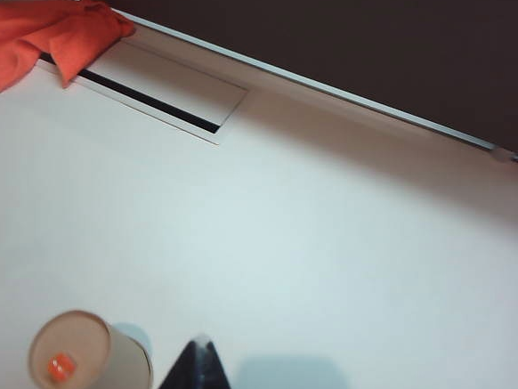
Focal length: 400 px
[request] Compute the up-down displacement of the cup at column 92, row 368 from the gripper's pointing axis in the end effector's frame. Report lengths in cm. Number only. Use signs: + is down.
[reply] 15.2
